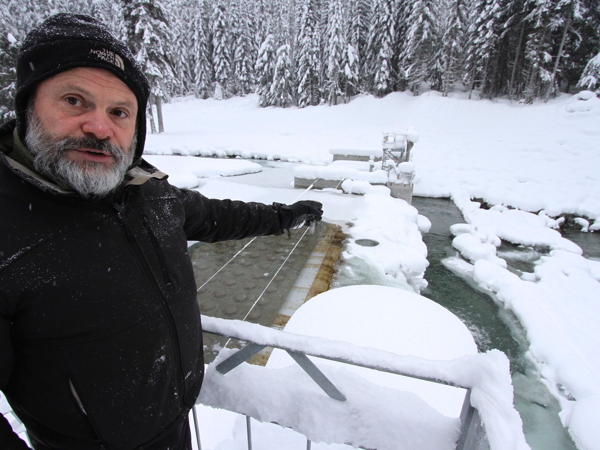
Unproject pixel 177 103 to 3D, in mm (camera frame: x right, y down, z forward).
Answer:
(-16561, -16351, 43321)

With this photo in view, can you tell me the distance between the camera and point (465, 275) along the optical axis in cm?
798

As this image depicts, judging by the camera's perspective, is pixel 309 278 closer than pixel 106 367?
No

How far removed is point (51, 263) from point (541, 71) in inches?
1272

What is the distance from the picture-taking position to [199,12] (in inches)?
1579

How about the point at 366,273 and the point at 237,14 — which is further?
the point at 237,14

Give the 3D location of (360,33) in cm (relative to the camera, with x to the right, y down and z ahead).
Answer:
(615, -1956, 3315)

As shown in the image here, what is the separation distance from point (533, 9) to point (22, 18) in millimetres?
45617

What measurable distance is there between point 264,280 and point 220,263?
1.00m

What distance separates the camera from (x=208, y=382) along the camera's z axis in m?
1.65

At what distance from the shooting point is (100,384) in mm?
1044

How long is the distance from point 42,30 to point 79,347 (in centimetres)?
107

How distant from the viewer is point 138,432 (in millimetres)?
1157

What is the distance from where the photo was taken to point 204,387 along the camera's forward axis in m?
1.65

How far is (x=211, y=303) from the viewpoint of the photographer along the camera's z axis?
479 cm

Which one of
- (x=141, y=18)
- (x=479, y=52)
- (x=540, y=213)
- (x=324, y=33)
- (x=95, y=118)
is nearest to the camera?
(x=95, y=118)

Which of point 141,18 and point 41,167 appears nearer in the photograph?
point 41,167

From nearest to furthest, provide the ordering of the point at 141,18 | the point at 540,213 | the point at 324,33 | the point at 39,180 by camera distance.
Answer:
the point at 39,180
the point at 540,213
the point at 141,18
the point at 324,33

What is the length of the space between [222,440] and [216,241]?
1.52m

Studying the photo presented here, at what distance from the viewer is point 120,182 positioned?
1.23 metres

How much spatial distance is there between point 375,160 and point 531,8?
71.2 feet

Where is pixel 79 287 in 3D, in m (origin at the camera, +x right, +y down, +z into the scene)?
(-0.69, 0.20, 1.00)

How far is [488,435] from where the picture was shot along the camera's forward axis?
107 cm
